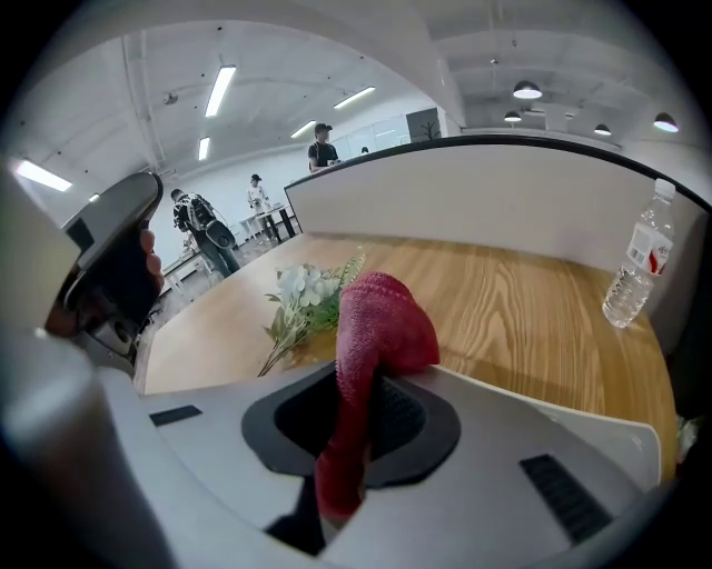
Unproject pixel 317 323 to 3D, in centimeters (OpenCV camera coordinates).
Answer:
(-5.9, 6.6, 24.4)

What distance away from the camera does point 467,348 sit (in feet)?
0.62

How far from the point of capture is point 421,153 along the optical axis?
33.2 centimetres

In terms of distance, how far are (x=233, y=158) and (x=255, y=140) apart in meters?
0.88

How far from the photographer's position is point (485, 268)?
300 mm

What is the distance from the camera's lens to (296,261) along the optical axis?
54.8 cm

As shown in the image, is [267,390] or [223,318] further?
[223,318]

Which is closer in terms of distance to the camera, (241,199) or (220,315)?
(220,315)

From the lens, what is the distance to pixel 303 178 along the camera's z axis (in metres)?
0.62

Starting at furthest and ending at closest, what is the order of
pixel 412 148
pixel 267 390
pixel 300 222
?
pixel 300 222, pixel 412 148, pixel 267 390

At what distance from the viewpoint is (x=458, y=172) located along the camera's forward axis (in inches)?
12.11

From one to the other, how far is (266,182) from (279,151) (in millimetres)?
1166

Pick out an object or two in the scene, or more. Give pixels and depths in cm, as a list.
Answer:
- bunched red cloth (379, 317): 9.6 cm

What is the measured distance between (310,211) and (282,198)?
5064 mm

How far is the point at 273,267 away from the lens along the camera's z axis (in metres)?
0.56

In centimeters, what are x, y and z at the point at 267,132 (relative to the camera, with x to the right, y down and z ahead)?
(-275.9, -453.4, 383.6)

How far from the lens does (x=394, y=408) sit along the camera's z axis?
0.229 feet

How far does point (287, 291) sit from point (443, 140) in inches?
17.45
